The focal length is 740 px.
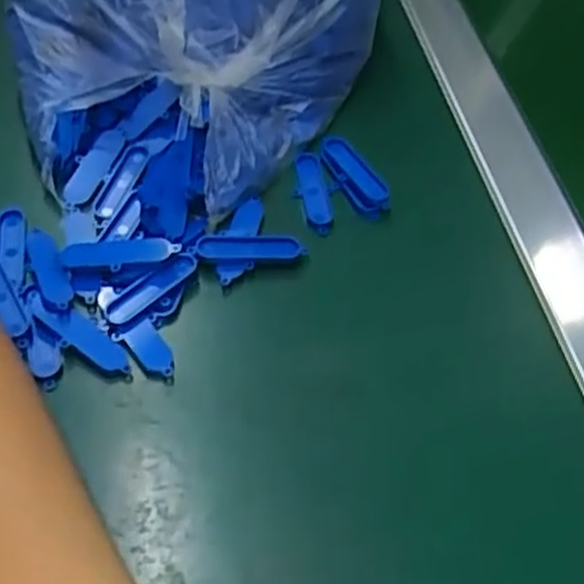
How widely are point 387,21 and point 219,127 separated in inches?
4.78

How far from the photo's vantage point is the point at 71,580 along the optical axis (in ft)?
0.767

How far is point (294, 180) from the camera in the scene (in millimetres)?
415

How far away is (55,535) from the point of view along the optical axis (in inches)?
9.52

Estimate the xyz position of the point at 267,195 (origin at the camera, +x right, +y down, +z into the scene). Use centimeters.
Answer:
(-1.3, -5.2, 40.4)

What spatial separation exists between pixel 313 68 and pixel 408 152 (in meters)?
0.074

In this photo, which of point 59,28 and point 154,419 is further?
point 59,28

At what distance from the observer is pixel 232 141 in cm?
39.6

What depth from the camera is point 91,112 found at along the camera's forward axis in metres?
0.404

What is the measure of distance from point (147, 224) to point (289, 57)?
12.6 centimetres

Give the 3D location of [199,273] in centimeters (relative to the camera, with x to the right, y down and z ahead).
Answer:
(-4.6, -0.9, 37.1)

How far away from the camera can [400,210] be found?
0.402 m

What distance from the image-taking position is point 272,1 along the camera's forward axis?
39.4 cm

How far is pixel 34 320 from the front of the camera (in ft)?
1.123

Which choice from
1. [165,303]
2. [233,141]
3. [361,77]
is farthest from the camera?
[361,77]

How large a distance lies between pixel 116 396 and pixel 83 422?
0.019m

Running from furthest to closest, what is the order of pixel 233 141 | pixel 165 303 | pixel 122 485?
pixel 233 141
pixel 165 303
pixel 122 485

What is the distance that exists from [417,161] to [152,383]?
0.189 m

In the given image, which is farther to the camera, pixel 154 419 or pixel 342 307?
pixel 342 307

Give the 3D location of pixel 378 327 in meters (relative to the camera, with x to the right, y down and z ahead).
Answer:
(0.045, 0.018, 0.383)

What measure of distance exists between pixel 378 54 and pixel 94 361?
0.798 ft

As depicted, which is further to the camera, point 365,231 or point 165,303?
point 365,231

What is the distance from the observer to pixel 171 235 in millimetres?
371
